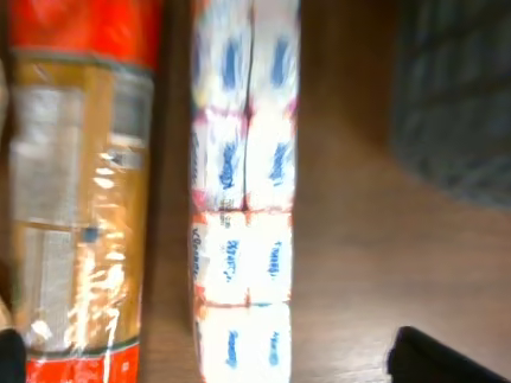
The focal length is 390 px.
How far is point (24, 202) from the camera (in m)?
0.234
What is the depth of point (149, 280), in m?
0.283
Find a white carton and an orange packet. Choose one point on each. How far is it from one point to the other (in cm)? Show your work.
White carton: pixel (237, 202), depth: about 21.7 cm
Orange packet: pixel (78, 214), depth: about 23.4 cm
Difference across the image: about 9.6 cm
Depth difference = 23.4 - 21.7 = 1.7 cm
Distance = sqrt(difference across the image^2 + depth difference^2) = sqrt(9.6^2 + 1.7^2) = 9.7 cm
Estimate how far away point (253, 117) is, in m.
0.213
